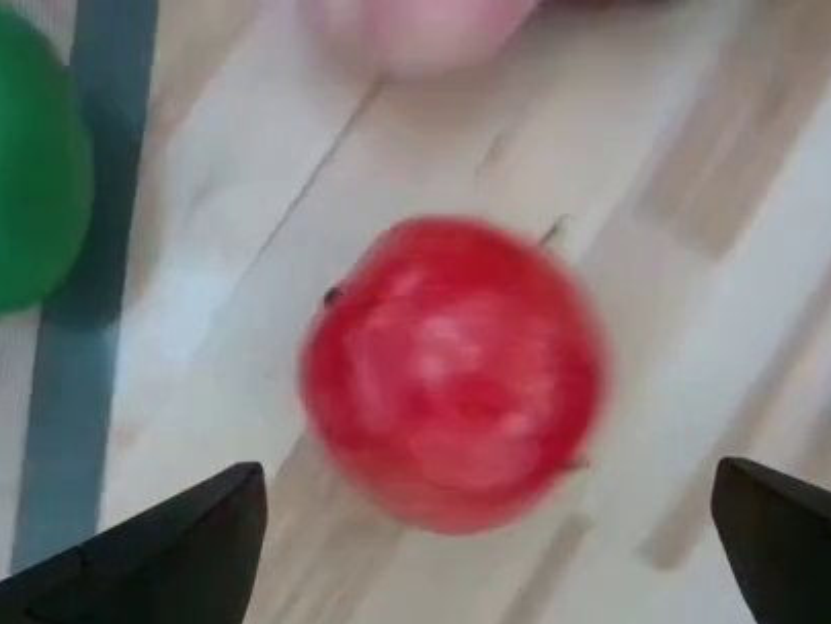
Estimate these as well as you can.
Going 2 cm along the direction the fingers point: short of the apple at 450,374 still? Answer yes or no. yes
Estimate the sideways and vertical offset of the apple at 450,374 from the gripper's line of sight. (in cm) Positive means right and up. (-0.6, 0.7)
